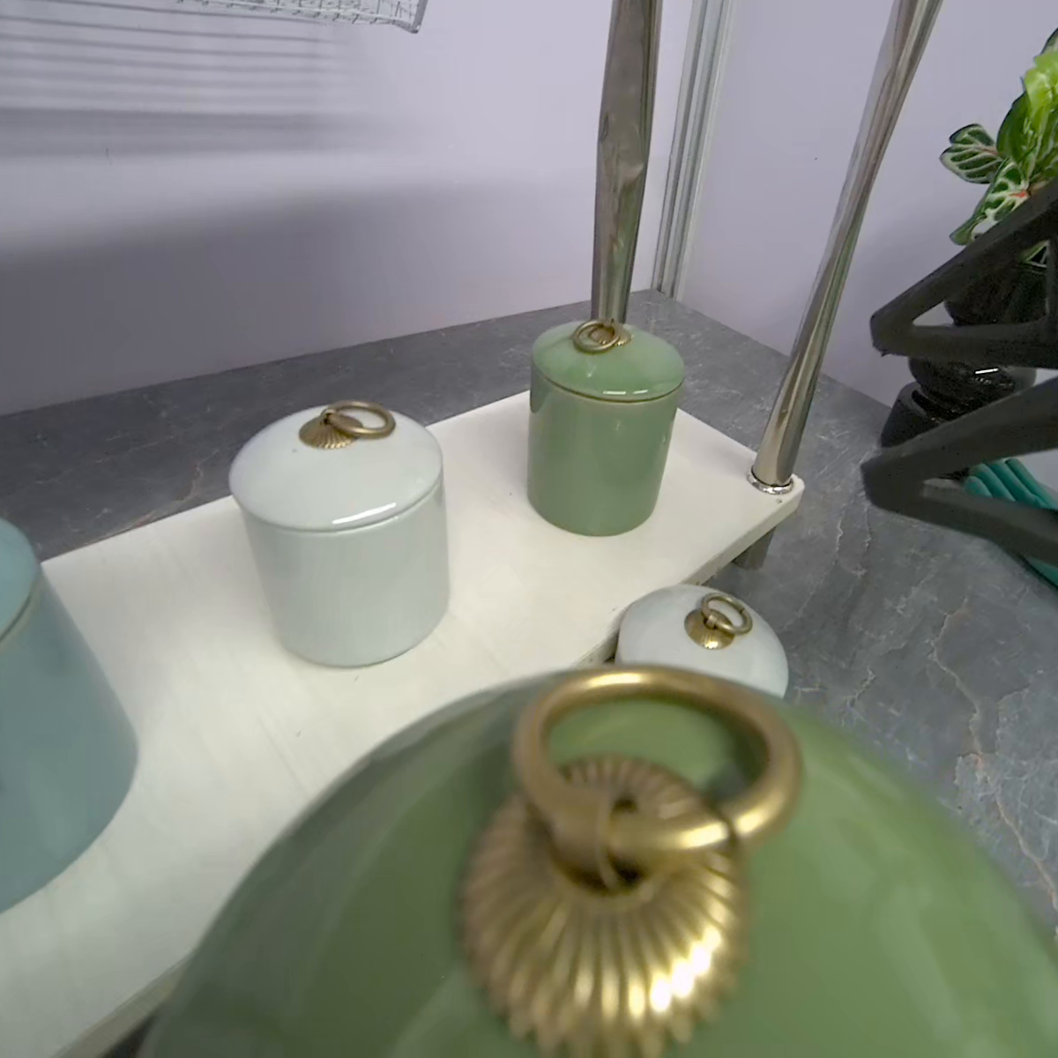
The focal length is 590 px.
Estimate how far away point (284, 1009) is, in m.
0.063
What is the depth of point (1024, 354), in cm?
20.5
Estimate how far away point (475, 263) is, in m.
0.702
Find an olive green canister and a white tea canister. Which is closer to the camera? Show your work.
Olive green canister: pixel (603, 398), depth ≈ 28.2 cm
White tea canister: pixel (339, 494), depth ≈ 20.8 cm
Comparison: 20.8 < 28.2
Closer to the camera: white tea canister
